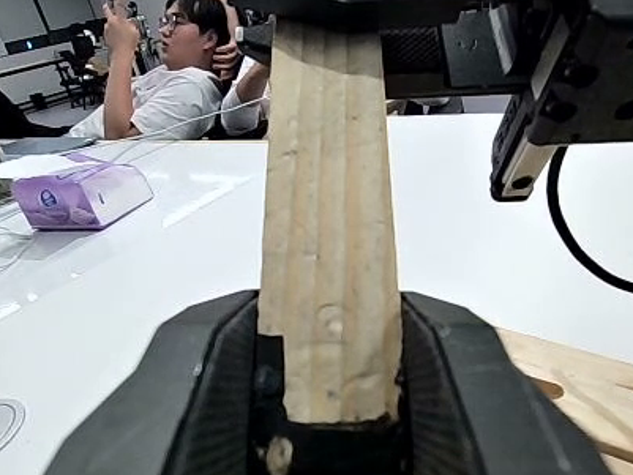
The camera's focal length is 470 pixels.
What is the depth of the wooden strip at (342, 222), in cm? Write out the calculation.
True span ≈ 2.6 cm
Edge pixels: (265, 222), (392, 222)
Apparent span = 392 - 265 = 127 px
Depth = focal length × true span / apparent span = 470 × 2.6 / 127 = 9.6 cm
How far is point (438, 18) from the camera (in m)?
0.126
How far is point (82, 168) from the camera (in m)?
0.552
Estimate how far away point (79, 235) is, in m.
0.555
